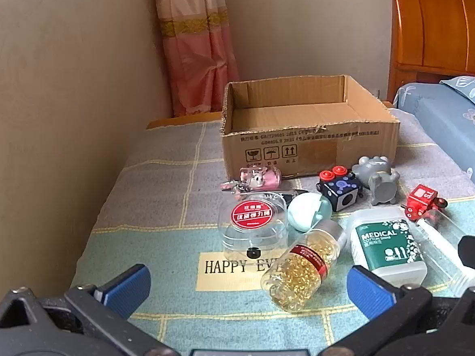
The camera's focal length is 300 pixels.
How far is it from the grey toy at [375, 173] over to the red label at [251, 213]? Reply in plain English. -> distance from the grey toy at [375, 173] to the red label at [251, 213] is roughly 16.6 cm
narrower than 2 cm, the red label at [251, 213]? -> no
Distance of the grey toy at [375, 173] from the lens? Reply in plain English. -> Measured from the camera, the grey toy at [375, 173] is 35.7 cm away.
I'd like to know which is nearer the camera: the wooden headboard or the red label at [251, 213]. Reply in plain English. -> In this photo, of the wooden headboard and the red label at [251, 213], the one closer to the camera is the red label.
